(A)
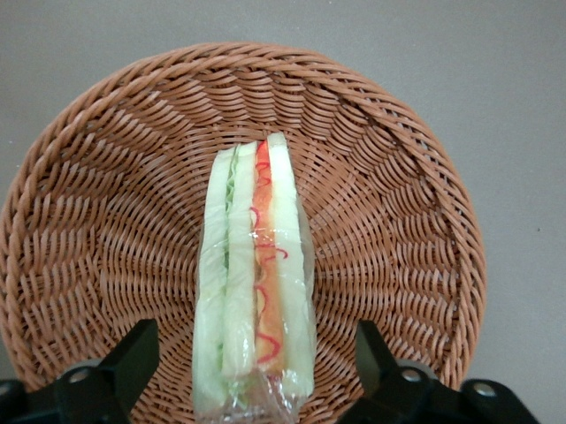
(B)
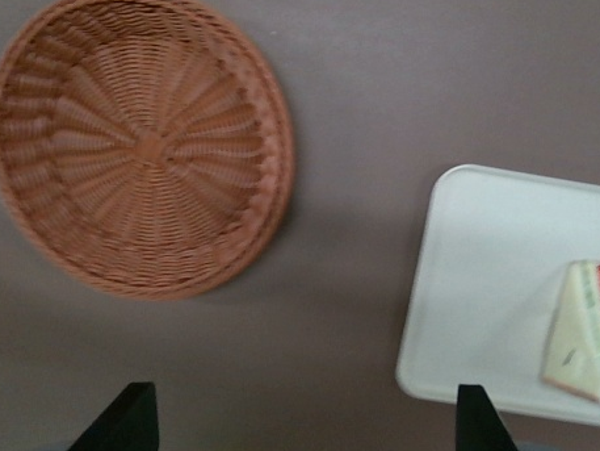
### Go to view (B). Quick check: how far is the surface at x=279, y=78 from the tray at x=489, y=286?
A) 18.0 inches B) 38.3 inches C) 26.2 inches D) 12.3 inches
D

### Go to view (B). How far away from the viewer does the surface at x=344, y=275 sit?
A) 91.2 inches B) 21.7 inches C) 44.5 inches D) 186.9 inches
B

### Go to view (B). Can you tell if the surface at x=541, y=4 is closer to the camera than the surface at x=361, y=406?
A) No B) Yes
B

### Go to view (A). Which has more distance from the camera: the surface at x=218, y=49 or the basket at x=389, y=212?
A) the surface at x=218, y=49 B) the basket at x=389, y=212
B

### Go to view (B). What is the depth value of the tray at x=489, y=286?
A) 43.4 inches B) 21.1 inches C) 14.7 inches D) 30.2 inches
B

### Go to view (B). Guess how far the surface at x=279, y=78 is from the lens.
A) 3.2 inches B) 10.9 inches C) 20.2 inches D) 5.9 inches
C

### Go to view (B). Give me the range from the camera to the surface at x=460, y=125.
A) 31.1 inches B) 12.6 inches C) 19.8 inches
C

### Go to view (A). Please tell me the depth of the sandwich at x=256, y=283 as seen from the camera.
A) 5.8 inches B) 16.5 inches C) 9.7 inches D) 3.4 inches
A

